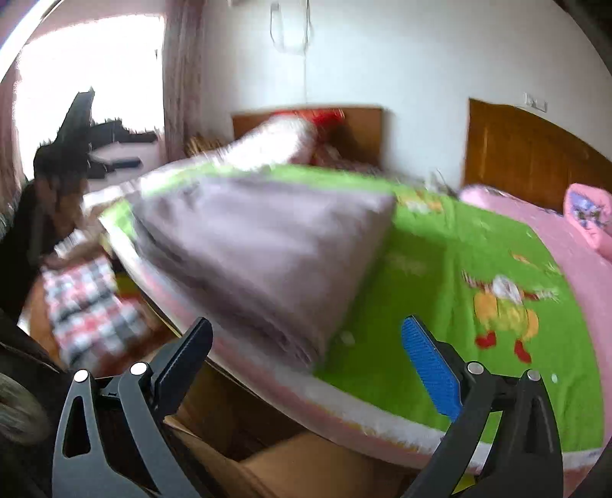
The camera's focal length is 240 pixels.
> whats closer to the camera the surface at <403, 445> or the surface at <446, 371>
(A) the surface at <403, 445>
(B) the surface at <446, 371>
B
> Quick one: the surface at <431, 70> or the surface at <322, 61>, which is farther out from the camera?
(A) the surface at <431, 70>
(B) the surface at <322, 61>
B
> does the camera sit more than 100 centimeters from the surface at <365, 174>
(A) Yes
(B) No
A
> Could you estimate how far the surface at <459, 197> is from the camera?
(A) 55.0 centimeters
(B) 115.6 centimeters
B
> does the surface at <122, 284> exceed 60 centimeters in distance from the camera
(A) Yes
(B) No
B
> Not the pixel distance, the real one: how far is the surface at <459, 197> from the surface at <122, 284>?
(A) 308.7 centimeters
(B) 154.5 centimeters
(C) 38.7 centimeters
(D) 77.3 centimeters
B
